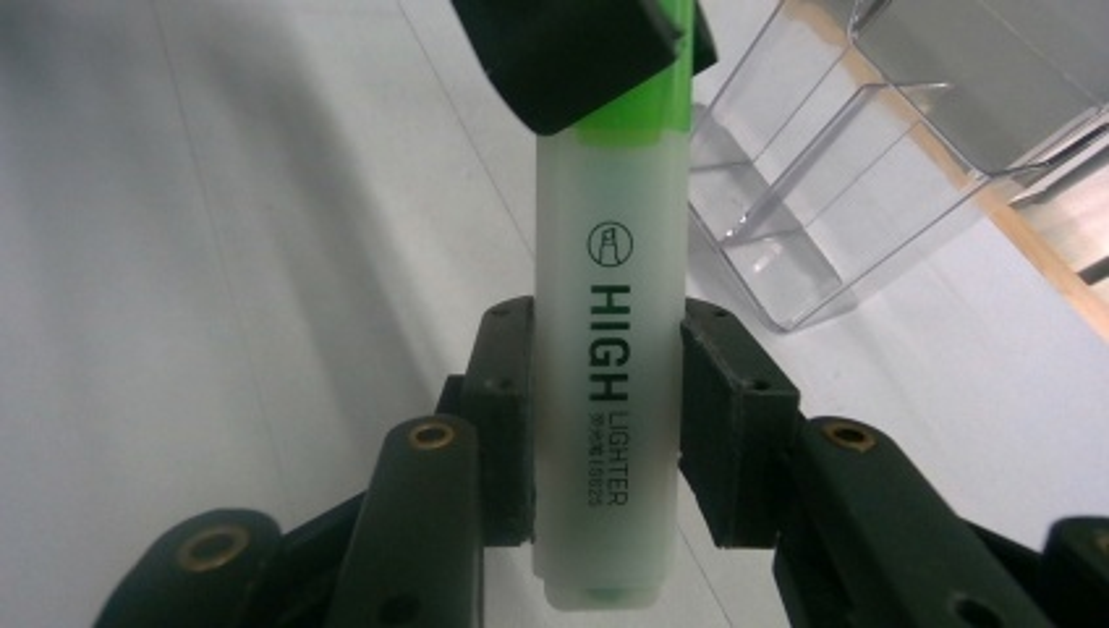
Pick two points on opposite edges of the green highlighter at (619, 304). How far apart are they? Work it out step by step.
Actual size ≈ 2.1 cm
Endpoints: (536, 302), (683, 306)
Apparent size = √((683 − 536)² + (306 − 302)²) = 147 px
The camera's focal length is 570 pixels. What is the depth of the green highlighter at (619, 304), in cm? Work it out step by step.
Distance = focal length × actual size ÷ apparent size = 570 × 2.1 ÷ 147 = 8.1 cm
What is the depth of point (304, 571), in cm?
6.1
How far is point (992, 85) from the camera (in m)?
0.193
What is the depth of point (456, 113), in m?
0.221
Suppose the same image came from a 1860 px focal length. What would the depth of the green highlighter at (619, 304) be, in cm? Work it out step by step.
Distance = focal length × actual size ÷ apparent size = 1860 × 2.1 ÷ 147 = 26.6 cm
